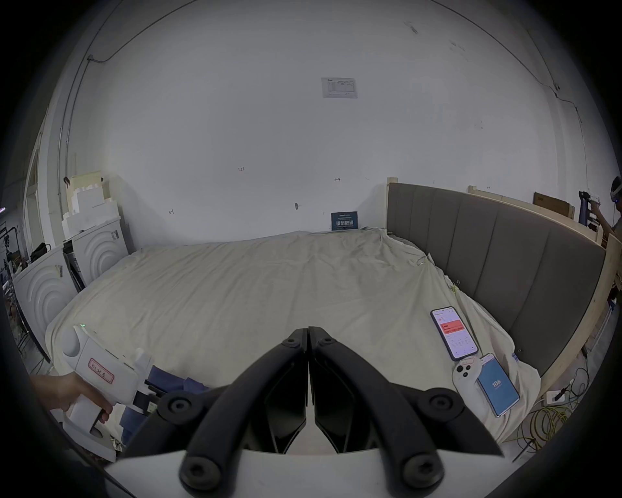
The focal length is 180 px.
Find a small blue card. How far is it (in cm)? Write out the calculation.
Pixel: (342, 220)
Opposite edges: (331, 221), (357, 220)
Apparent span = √((357 − 331)² + (221 − 220)²) = 26 px
Actual span ≈ 17.8 cm
Depth = focal length × actual span / apparent span = 180 × 17.8 / 26 = 123.2 cm
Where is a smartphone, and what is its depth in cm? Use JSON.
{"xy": [458, 341], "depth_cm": 30.4}
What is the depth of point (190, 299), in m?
0.547
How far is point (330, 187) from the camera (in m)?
1.128
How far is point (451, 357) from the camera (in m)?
0.279
